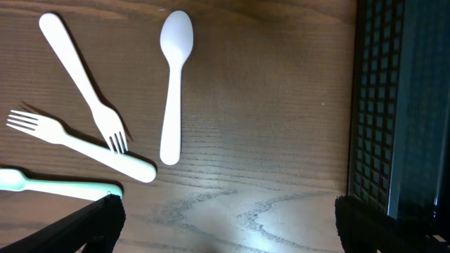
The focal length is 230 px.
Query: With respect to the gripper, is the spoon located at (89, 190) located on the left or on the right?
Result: left
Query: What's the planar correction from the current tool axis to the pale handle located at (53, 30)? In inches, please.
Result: 6.9 left, then 2.3 up
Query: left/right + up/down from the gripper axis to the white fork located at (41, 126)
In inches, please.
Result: 7.9 left, then 1.4 down
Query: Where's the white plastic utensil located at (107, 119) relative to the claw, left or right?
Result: left
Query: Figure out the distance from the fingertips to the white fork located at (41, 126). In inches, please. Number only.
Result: 9.9
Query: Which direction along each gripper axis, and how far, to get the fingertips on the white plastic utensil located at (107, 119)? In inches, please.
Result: 5.0 left, then 1.1 down, then 5.9 forward
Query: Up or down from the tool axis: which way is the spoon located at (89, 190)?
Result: down
